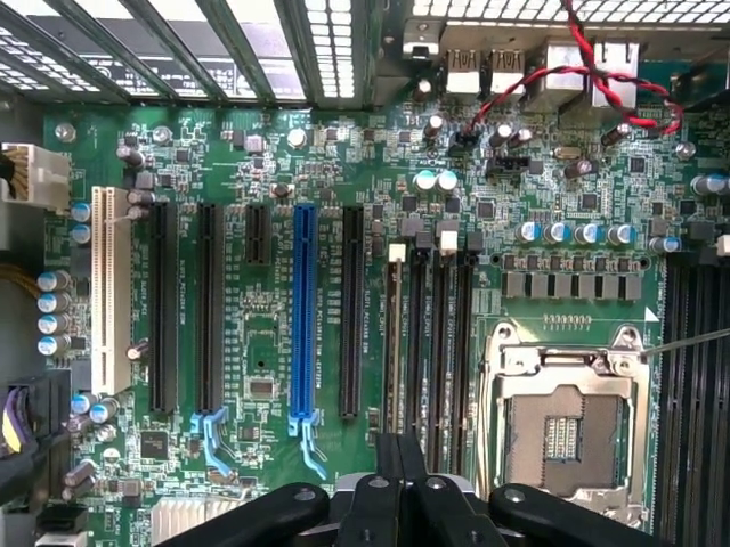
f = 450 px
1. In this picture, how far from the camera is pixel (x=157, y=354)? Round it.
About 19 cm.
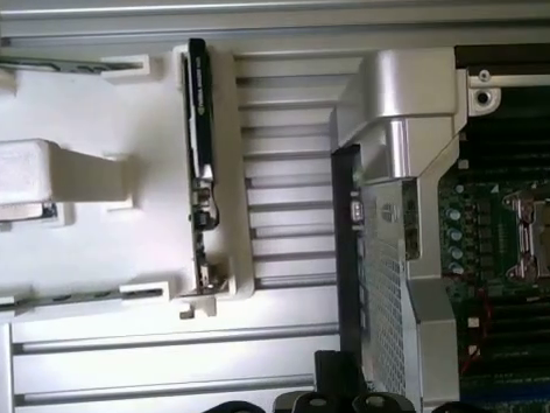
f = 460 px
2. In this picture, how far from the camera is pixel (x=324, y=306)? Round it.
About 36 cm.
